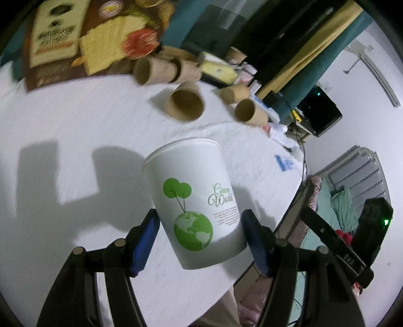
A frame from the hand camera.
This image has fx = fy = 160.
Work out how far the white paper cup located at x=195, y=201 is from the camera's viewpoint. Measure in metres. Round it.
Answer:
0.09 metres
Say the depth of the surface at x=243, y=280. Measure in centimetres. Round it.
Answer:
67 centimetres
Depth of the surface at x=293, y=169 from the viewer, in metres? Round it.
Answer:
0.46 metres
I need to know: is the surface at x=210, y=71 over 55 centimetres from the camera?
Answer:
no
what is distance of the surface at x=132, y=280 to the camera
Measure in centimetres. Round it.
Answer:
13 centimetres
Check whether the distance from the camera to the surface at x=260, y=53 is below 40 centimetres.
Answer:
no
